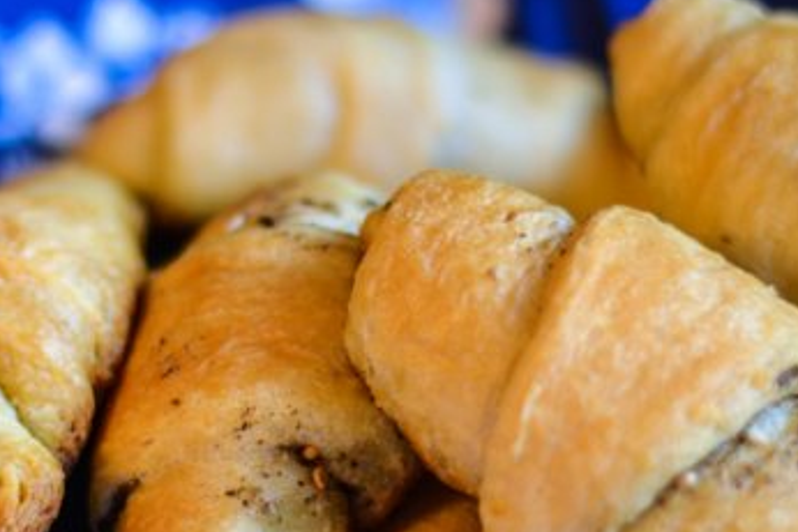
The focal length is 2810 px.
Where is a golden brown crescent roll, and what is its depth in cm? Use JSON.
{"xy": [356, 116], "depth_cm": 50.3}
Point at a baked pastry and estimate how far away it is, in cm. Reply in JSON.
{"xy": [238, 450], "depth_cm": 42.1}
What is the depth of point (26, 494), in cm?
41.5
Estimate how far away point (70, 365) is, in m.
0.441
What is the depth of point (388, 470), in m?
0.426
